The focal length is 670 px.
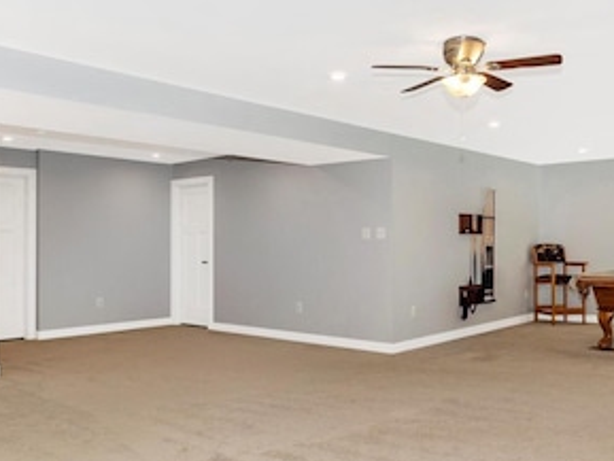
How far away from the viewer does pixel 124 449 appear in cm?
385

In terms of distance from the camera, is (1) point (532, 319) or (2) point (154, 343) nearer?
(2) point (154, 343)

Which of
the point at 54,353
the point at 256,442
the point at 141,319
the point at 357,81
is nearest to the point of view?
the point at 256,442

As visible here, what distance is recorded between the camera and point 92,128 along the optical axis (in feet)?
17.8

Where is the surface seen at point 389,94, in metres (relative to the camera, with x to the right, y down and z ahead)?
(0.66, -1.07, 5.33)

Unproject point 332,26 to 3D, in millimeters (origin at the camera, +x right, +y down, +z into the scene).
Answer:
(146, -1116, 3737)

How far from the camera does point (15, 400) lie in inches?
200

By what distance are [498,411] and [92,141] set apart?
523 centimetres

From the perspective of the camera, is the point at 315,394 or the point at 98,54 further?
the point at 315,394

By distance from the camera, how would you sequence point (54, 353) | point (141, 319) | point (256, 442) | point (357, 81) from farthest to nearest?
point (141, 319), point (54, 353), point (357, 81), point (256, 442)

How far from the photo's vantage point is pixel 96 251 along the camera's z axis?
8.80m

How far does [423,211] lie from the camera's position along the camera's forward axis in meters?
7.65

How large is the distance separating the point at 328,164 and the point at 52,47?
3.97m

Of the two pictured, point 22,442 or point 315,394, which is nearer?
point 22,442

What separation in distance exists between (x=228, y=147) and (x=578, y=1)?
12.3 ft

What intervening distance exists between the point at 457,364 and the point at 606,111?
272 cm

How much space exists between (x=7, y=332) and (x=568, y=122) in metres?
6.75

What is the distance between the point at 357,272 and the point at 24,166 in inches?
167

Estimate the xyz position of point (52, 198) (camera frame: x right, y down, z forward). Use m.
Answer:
(-3.14, -0.38, 8.43)

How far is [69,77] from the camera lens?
14.7ft

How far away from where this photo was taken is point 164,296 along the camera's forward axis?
954 centimetres

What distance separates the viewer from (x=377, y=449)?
382cm

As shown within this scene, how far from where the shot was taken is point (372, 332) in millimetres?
7283
